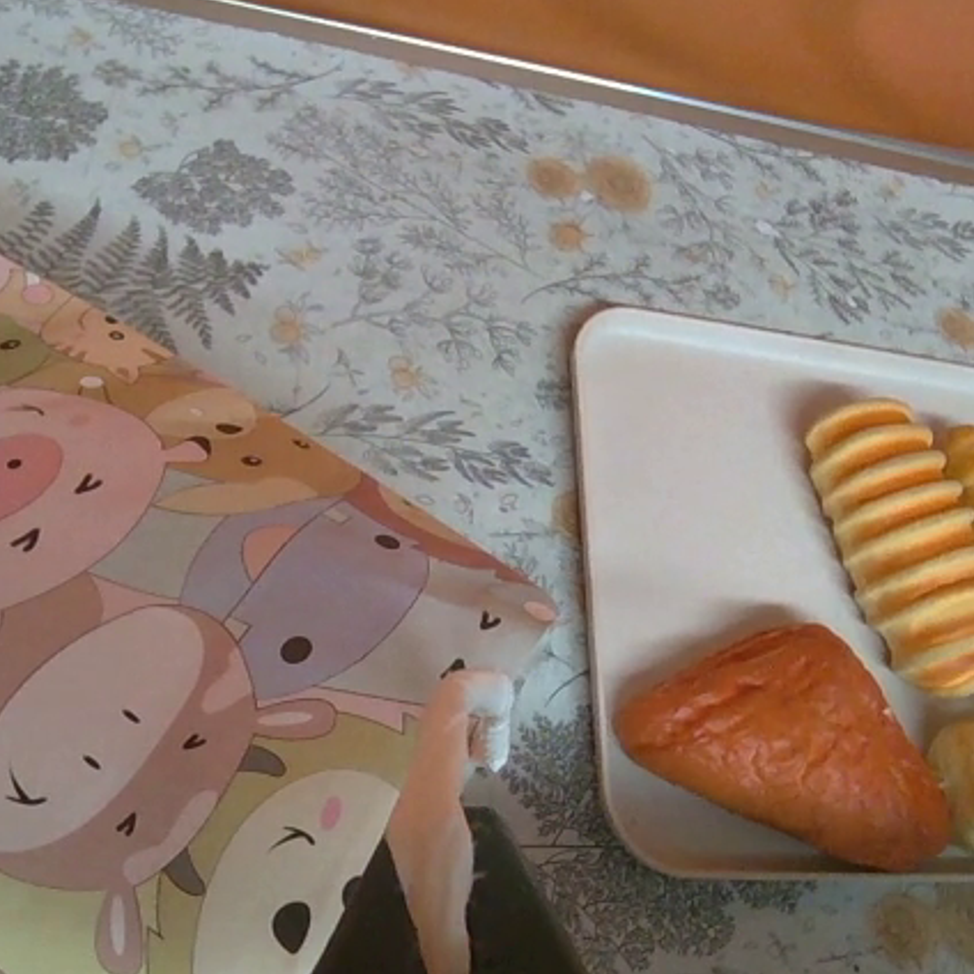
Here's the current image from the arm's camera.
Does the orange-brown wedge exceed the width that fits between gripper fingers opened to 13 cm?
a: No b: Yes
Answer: a
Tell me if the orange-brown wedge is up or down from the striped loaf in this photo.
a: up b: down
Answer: b
